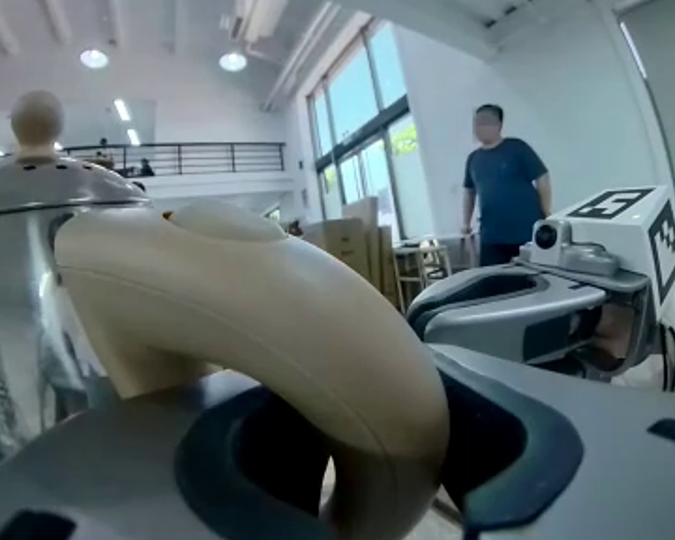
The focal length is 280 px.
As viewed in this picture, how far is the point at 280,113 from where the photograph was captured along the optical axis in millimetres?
6702

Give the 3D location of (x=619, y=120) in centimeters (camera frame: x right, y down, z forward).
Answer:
(218.4, -103.4, 136.7)

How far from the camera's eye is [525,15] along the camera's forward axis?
5.079 ft

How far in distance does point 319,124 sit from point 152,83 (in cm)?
414.7

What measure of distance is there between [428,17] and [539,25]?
116.3cm

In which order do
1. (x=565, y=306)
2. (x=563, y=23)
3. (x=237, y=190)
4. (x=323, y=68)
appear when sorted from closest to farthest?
(x=565, y=306) → (x=563, y=23) → (x=323, y=68) → (x=237, y=190)

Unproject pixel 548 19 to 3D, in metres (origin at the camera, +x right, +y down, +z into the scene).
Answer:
(1.830, -2.084, 1.438)

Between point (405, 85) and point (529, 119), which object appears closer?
point (529, 119)

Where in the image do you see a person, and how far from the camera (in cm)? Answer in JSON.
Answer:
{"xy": [503, 186], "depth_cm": 169.2}

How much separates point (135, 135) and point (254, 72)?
3.426 m

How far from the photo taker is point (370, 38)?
151.66 inches

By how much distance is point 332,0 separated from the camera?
4.294ft

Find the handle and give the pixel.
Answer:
[261,308]

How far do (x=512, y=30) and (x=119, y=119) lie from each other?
27.265 feet

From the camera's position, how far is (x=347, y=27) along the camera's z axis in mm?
3782

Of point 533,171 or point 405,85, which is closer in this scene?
point 533,171

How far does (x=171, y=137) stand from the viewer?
5633 millimetres

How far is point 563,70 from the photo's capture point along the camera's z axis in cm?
157.2

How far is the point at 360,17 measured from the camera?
357.6 cm
